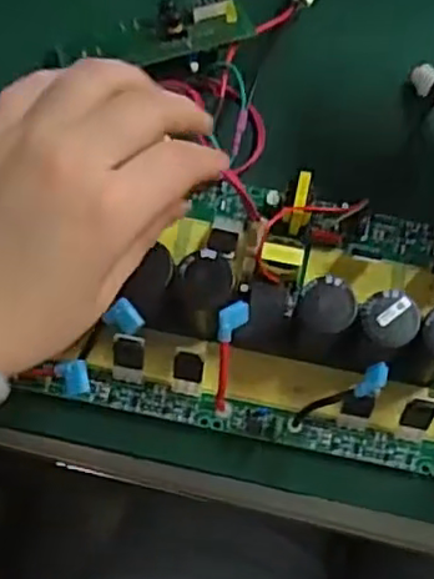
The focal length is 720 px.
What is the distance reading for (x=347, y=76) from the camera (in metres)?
0.45

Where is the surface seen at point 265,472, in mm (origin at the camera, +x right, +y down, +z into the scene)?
(26, 101, 383)

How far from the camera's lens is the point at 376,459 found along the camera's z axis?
14.83 inches

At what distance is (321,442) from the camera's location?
14.89 inches

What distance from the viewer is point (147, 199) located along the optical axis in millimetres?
286

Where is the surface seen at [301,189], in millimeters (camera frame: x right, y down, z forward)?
(44, -48, 391)

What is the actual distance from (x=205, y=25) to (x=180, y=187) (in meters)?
0.17

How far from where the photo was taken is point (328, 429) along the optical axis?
38.1 cm

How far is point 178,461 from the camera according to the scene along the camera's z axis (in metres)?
0.39

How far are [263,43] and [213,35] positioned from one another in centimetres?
3.6

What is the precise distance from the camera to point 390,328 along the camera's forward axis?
1.135ft

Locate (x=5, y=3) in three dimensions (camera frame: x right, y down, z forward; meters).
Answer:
(-0.142, -0.185, 0.547)

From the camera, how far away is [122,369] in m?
0.38

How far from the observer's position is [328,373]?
385mm

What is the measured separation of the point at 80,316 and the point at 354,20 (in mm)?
267
